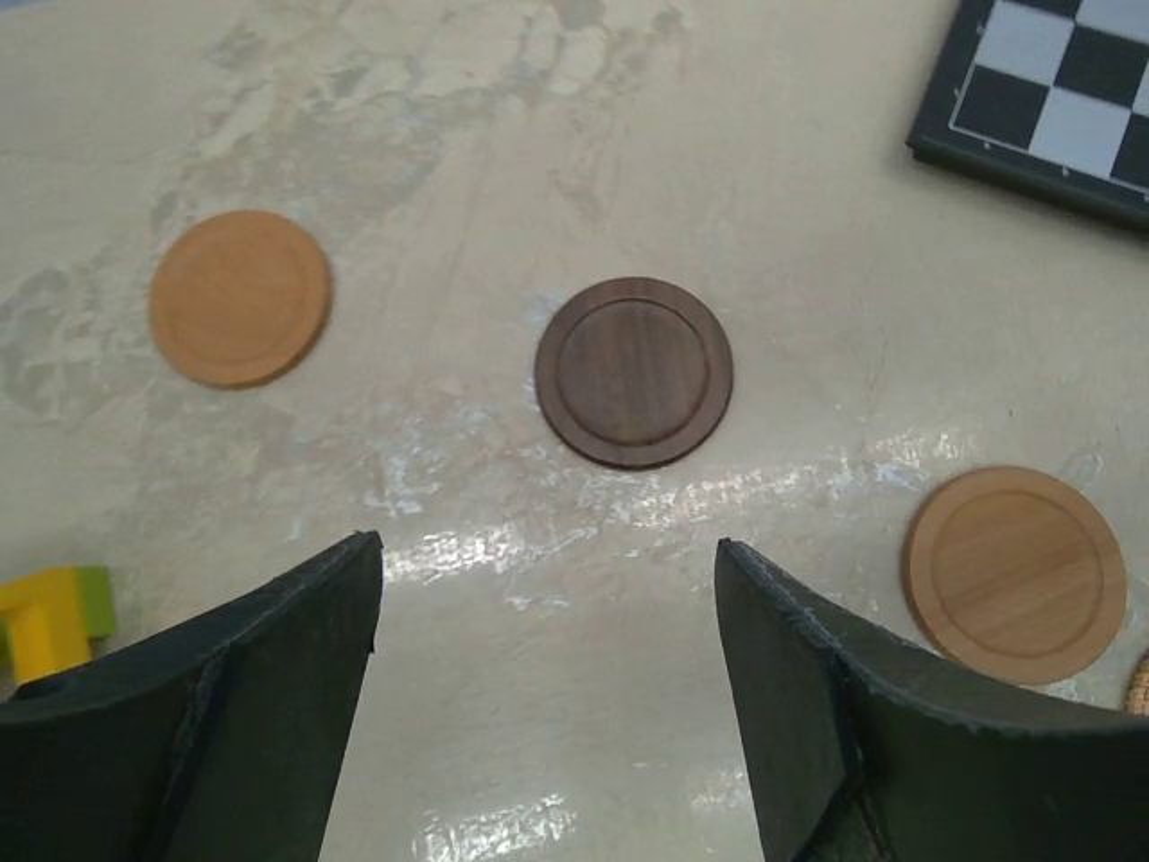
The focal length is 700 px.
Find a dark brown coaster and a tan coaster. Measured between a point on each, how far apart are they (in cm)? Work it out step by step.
Dark brown coaster: pixel (632, 363), depth ≈ 32.0 cm
Tan coaster: pixel (241, 288), depth ≈ 33.6 cm
Gap across the image ≈ 19.2 cm
Depth gap = 33.6 − 32.0 = 1.6 cm
Total distance = √(gap across the image² + depth gap²) = √(19.2² + 1.6²) = 19.3 cm
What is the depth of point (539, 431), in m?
0.321
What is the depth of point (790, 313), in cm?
32.4
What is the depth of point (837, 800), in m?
0.078
